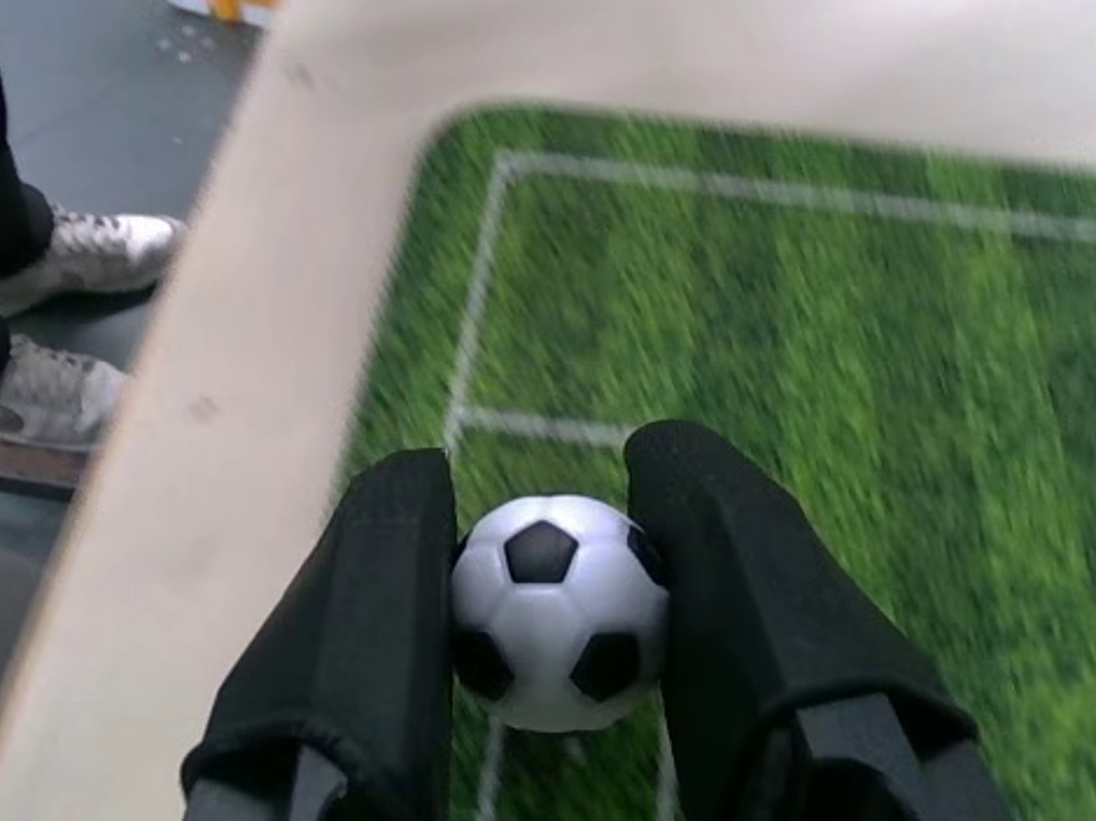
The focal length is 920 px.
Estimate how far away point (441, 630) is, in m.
0.068
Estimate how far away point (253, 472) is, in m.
0.123
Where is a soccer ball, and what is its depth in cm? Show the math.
Location: (560, 612)
Endpoints: (559, 495), (559, 733)
Size in the image = 733 - 495 = 238 px
Physical size ≈ 2.1 cm
Depth = focal length × physical size / size in the image = 920 × 2.1 / 238 = 8.1 cm
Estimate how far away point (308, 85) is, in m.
0.161
